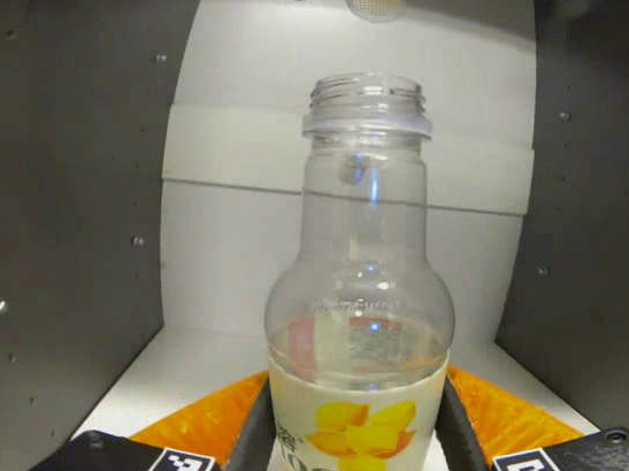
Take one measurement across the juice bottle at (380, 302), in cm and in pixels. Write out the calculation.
Real span ≈ 5.0 cm
Opposite edges: (275, 281), (454, 317)
Apparent span = sqrt((454 - 275)^2 + (317 - 281)^2) = 183 px
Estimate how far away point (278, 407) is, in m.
0.091
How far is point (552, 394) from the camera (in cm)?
21.2
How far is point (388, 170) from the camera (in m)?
0.091
